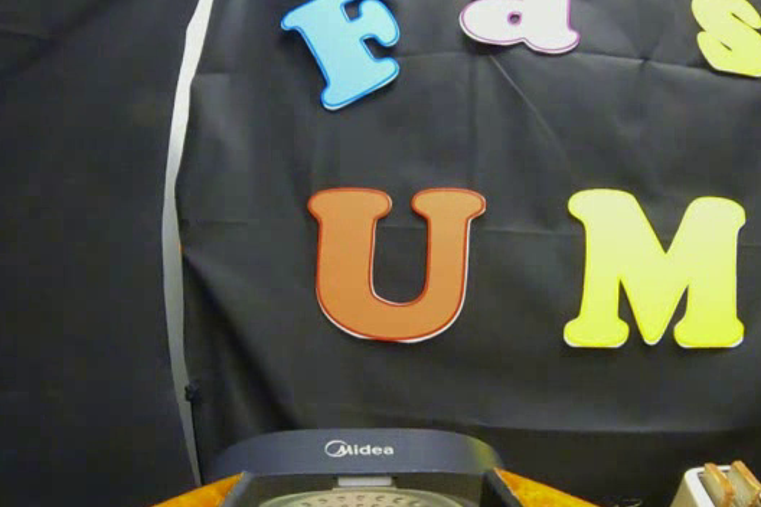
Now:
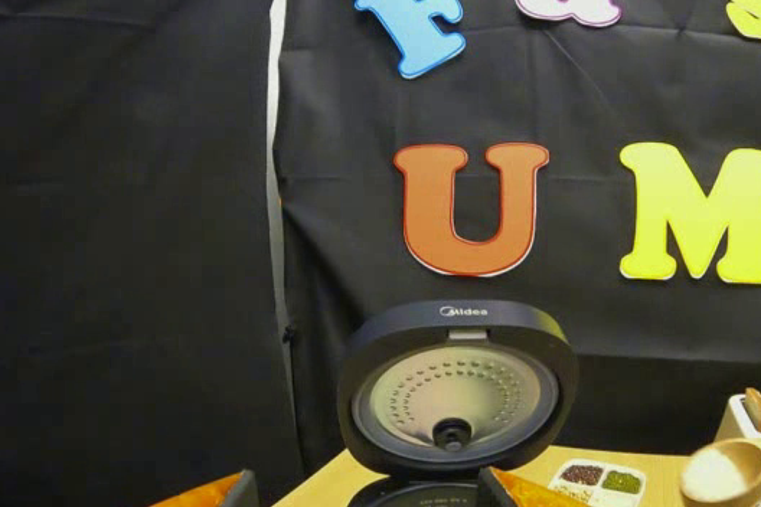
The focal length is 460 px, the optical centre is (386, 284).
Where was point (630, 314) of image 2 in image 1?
[574, 386]
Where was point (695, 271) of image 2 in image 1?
[649, 336]
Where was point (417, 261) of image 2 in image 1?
[329, 322]
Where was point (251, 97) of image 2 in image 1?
[156, 124]
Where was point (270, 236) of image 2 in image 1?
[165, 285]
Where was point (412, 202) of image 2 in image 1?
[327, 254]
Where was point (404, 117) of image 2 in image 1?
[323, 154]
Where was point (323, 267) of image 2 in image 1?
[225, 323]
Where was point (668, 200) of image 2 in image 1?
[621, 257]
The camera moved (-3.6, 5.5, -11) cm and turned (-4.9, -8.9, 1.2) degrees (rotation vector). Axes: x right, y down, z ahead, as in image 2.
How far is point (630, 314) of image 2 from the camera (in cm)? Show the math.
In image 1: (574, 386)
Lens distortion: too large to triangulate
Estimated depth ≈ 76.2 cm
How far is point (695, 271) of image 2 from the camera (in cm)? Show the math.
In image 1: (649, 336)
Lens distortion: too large to triangulate
Estimated depth ≈ 70.2 cm
